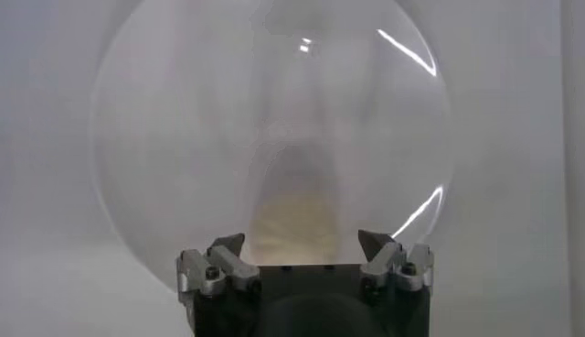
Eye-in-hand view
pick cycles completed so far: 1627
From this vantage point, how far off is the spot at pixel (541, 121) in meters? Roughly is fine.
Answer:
0.33m
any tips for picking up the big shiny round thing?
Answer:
Grip gently by the rim
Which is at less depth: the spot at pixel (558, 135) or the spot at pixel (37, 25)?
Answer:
The spot at pixel (37, 25)
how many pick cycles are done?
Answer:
1627 pick cycles
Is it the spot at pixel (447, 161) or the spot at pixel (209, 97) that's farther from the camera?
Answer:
The spot at pixel (447, 161)
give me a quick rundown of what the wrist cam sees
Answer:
A large, glossy round dish or disc sits on a pale surface, with bright reflections along its right side. A black and silver gripper comes in from the bottom with its jaws apart. A blurry beige rounded shape shows between the jaws, with a greyish shadow or reflection above it.
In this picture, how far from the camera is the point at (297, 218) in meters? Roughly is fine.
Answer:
0.28m
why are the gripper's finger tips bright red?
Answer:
They aren't red; the finger tips are black, with silver-grey parts next to them.
